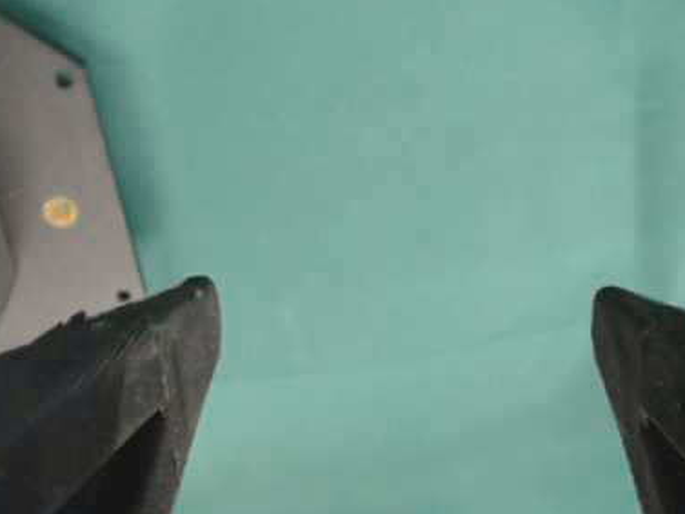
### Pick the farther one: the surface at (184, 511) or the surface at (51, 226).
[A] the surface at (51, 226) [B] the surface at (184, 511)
[B] the surface at (184, 511)

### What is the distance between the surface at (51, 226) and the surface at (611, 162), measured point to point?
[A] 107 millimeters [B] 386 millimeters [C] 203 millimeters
[C] 203 millimeters

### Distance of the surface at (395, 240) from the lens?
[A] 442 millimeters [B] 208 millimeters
[A] 442 millimeters

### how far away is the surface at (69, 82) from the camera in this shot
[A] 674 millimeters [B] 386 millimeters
[B] 386 millimeters

